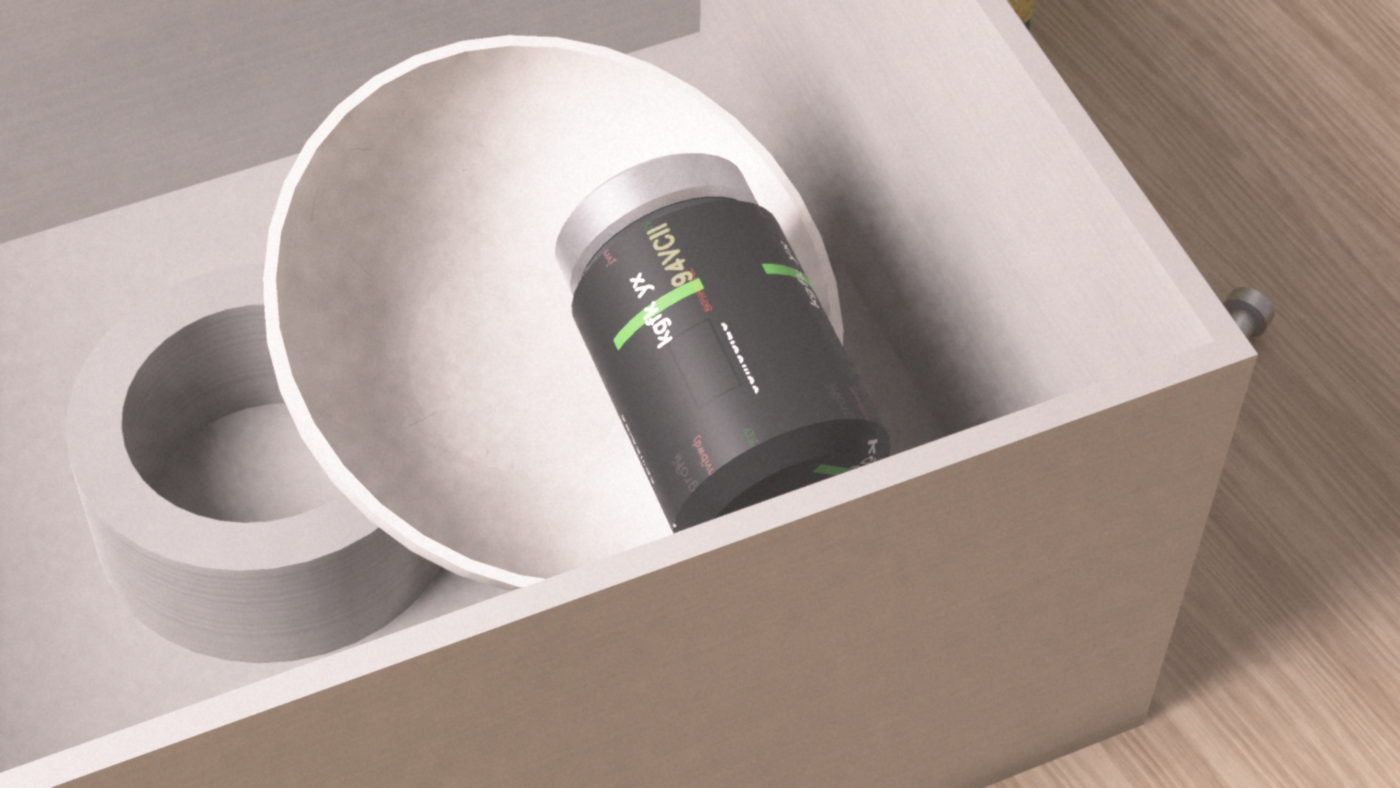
- Find the distance between the jar at x=711, y=340 and the bowl at x=476, y=298.
- Straight line: 4.4 inches.
- From this vantage point, how far off is the jar at x=711, y=340?
- Its depth is about 25.6 inches.
- How far from the camera would you say the bowl at x=476, y=298 is?
- 29.1 inches or so.
- How far is the spot at x=1038, y=113 from me, looking through this camera?
- It's about 25.6 inches away.
